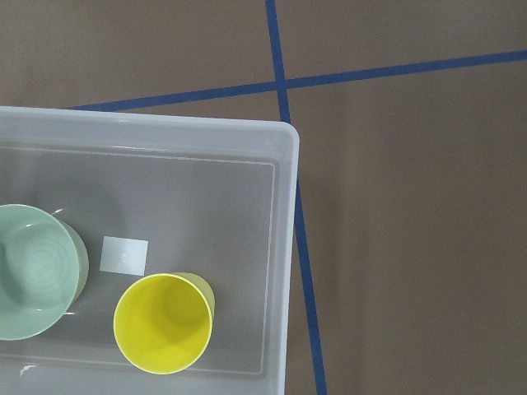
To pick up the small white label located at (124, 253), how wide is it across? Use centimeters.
Approximately 4.6 cm

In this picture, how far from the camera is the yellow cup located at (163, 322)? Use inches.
Approximately 14.4 in

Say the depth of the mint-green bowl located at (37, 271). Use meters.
Approximately 0.384 m

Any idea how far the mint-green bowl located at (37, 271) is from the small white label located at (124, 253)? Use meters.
Approximately 0.089 m

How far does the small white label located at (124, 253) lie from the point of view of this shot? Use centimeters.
Approximately 38.7 cm

